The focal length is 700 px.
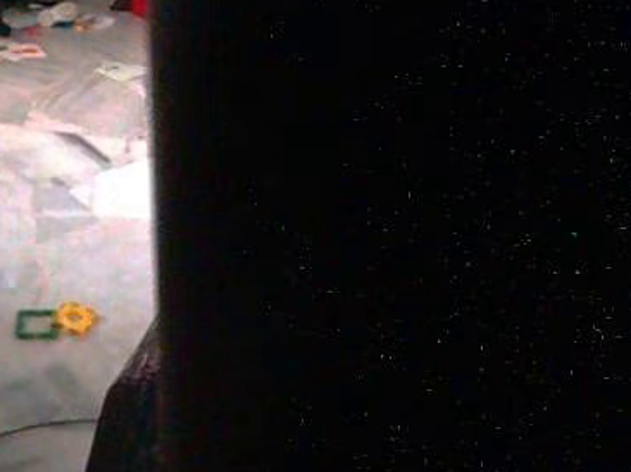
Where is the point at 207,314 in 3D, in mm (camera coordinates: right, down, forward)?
(-11, 8, 73)

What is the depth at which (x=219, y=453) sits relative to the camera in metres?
0.074

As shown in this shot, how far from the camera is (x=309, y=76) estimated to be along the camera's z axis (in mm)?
67

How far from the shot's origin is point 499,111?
2.71 inches

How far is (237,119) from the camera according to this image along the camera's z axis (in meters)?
0.067

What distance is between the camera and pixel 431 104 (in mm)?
69

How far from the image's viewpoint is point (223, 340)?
0.241 feet

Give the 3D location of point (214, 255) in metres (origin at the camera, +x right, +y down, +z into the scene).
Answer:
(-0.010, 0.002, 0.070)

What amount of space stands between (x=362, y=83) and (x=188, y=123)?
0.056ft

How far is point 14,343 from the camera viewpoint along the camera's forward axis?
116.8 centimetres

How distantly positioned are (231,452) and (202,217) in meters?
0.025

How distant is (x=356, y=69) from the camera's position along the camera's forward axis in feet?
0.220

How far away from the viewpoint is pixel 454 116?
0.069 meters

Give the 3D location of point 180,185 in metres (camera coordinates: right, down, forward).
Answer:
(-0.013, -0.005, 0.068)
